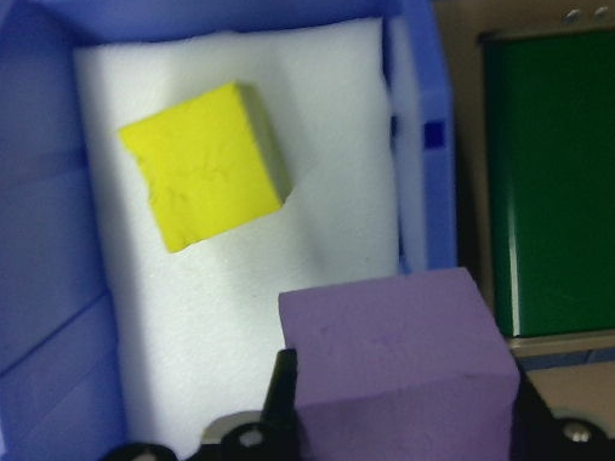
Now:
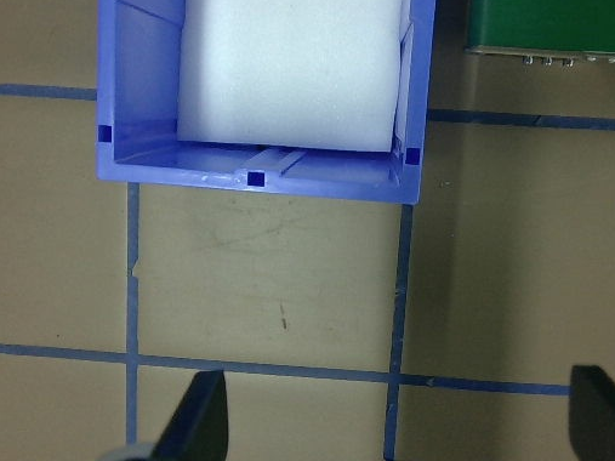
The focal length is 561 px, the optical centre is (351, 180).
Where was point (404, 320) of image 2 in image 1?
out of view
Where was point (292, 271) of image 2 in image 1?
out of view
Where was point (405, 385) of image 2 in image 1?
out of view
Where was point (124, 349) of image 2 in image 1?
out of view
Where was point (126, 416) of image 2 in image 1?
out of view
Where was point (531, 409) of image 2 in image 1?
out of view
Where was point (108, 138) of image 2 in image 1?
out of view
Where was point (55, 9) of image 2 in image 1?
out of view
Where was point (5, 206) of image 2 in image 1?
out of view
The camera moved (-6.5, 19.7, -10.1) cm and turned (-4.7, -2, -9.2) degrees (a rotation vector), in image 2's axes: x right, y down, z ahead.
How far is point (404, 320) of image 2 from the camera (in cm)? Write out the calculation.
Match in image 1: out of view, so can't triangulate
Depth by eye ~ 49.4 cm
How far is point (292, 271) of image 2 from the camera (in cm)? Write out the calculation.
Match in image 1: out of view, so can't triangulate
Depth by eye ~ 49.3 cm
